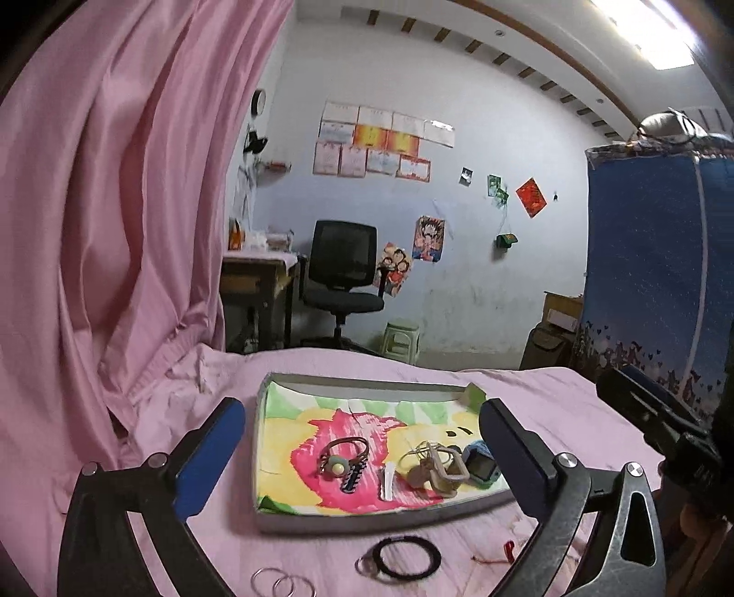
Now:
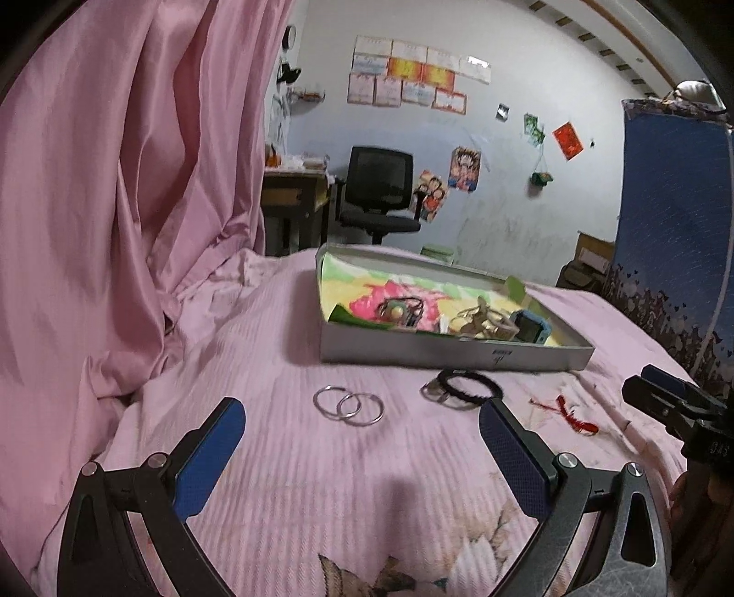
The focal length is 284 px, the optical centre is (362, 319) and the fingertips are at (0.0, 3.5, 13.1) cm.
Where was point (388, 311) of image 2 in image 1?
[329, 467]
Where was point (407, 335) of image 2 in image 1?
[339, 519]
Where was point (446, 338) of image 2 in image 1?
[383, 516]
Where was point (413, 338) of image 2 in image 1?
[346, 519]
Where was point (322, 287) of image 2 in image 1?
[264, 432]
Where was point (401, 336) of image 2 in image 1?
[333, 520]
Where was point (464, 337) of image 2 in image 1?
[405, 503]
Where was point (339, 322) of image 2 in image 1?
[270, 510]
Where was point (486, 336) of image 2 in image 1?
[432, 488]
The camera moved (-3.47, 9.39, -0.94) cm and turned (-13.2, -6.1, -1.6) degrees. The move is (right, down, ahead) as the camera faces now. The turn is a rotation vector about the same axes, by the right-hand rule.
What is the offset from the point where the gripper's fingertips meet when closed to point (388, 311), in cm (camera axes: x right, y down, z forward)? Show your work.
Same point in image 1: (329, 467)
Lens distortion: too large to triangulate
Depth ≈ 29.6 cm
Right of the camera = (x - centre x) * depth / focal length = (388 - 362) * 29.6 / 284 = 2.7 cm
Down from the camera = (y - centre y) * depth / focal length = (311 - 319) * 29.6 / 284 = -0.8 cm
Offset = (right, down, depth) - fingertips = (2.7, -0.8, 29.6) - (0.0, 3.5, 13.1) = (2.7, -4.3, 16.5) cm
Between the fingers? no
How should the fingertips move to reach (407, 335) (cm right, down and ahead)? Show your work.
Same point in image 1: (339, 519)
Lens distortion: too large to triangulate
Depth ≈ 21.5 cm
Right of the camera = (x - centre x) * depth / focal length = (407 - 362) * 21.5 / 284 = 3.4 cm
Down from the camera = (y - centre y) * depth / focal length = (335 - 319) * 21.5 / 284 = 1.2 cm
Offset = (right, down, depth) - fingertips = (3.4, 1.2, 21.5) - (0.0, 3.5, 13.1) = (3.4, -2.3, 8.4) cm
Between the fingers? no
